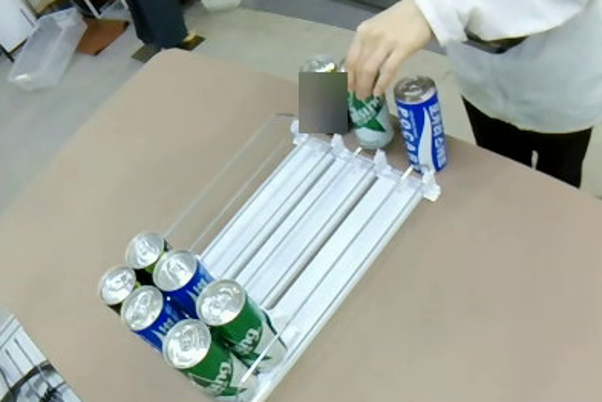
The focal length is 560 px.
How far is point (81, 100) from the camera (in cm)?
280.2
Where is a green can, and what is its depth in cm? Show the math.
Pixel: (192, 352)
Endpoints: (189, 378), (221, 345)
Size in the image = √((221 − 189)² + (378 − 345)²) = 46 px
Physical size ≈ 4.5 cm
Distance = focal length × physical size ÷ size in the image = 560 × 4.5 ÷ 46 = 54.8 cm
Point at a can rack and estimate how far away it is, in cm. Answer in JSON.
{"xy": [301, 229], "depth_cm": 72.9}
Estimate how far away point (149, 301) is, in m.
0.57
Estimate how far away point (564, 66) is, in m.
0.71
